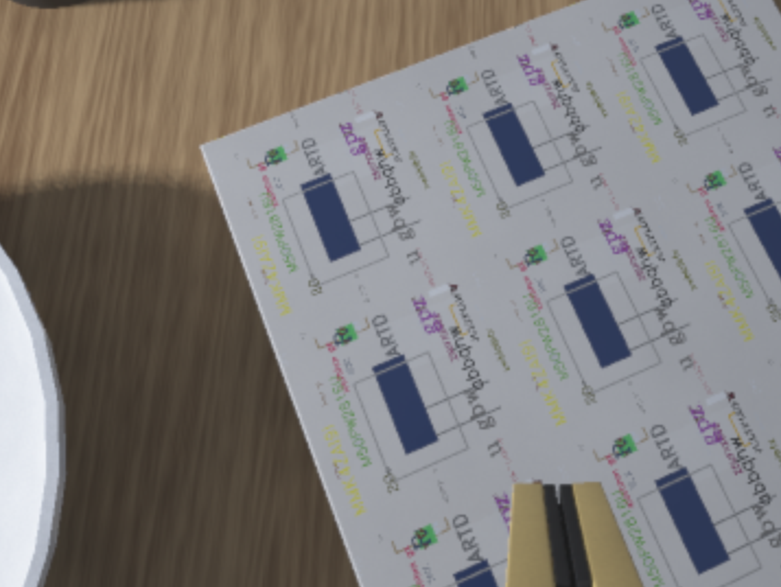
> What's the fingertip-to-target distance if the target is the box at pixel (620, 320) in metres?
0.079
